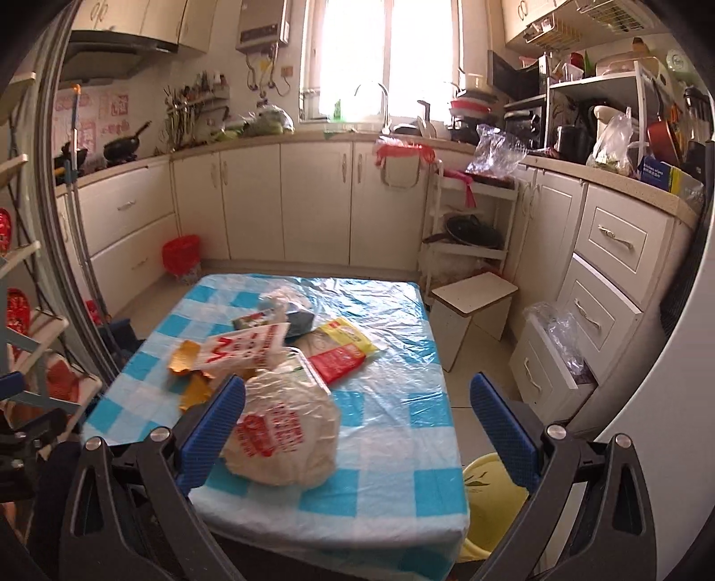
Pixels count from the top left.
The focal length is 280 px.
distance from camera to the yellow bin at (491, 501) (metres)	0.461
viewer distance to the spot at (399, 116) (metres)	1.473
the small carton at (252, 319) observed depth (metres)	0.375
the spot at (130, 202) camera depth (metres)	0.982
